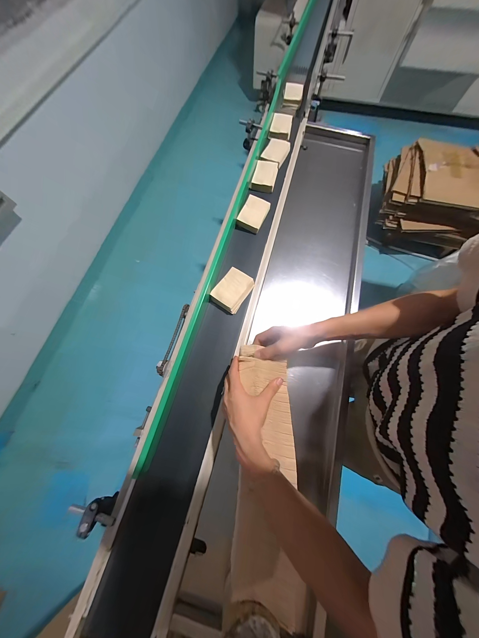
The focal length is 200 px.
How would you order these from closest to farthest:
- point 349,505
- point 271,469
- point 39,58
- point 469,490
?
point 469,490 → point 271,469 → point 349,505 → point 39,58

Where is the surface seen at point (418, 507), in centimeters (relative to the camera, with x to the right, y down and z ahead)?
(21.3, 22.4, 24.3)

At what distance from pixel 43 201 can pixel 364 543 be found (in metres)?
1.940

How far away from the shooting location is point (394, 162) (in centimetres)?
145.9

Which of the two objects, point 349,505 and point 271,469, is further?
point 349,505

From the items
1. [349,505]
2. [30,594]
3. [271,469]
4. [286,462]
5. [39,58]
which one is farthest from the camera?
[39,58]

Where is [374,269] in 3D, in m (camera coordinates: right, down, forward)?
(1.000, -0.369, 1.507)

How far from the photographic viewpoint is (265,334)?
44.9cm

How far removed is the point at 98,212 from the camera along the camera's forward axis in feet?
5.372

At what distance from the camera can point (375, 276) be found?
1496 mm

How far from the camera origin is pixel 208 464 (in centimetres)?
42.4

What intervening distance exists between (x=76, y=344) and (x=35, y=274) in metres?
0.396

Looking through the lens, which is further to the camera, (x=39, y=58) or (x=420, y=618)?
(x=39, y=58)

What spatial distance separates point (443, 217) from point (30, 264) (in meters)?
2.340

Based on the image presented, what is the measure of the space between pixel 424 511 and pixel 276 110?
1.121 m

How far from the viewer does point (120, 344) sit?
1228mm

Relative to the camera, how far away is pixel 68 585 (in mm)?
898

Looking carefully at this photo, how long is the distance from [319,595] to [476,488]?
0.724 ft

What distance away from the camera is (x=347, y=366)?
0.522m

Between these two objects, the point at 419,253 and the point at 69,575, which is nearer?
the point at 69,575

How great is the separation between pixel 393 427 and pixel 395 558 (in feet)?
0.486

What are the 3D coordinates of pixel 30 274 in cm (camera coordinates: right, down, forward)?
(-103.2, -21.9, 100.5)

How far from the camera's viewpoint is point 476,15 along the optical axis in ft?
4.207
